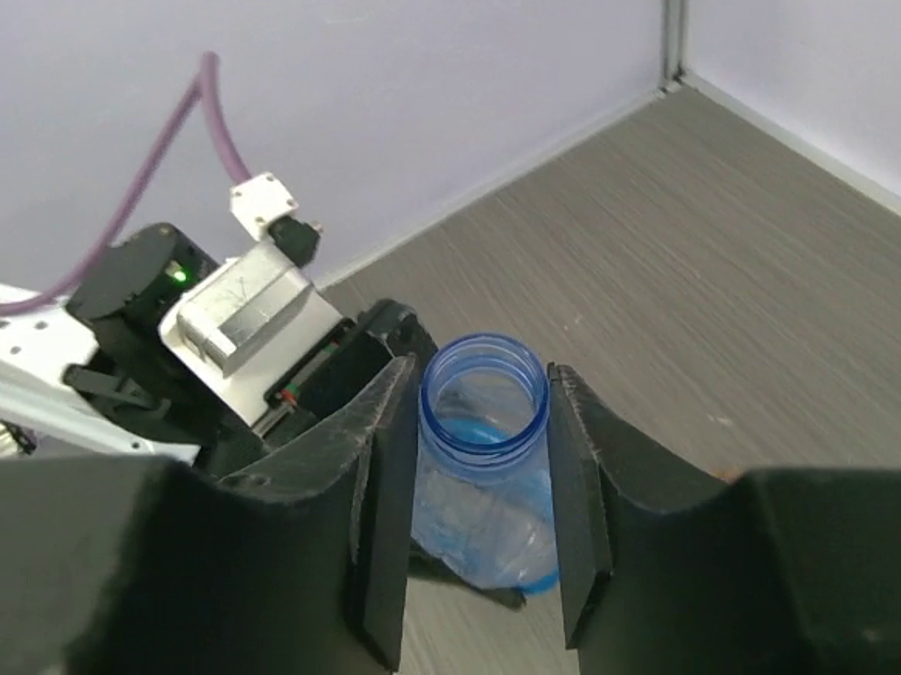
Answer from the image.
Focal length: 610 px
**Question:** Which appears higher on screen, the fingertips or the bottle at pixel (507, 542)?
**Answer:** the fingertips

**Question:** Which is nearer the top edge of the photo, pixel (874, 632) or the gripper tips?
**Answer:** the gripper tips

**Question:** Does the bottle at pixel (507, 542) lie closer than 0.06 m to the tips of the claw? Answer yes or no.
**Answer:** no

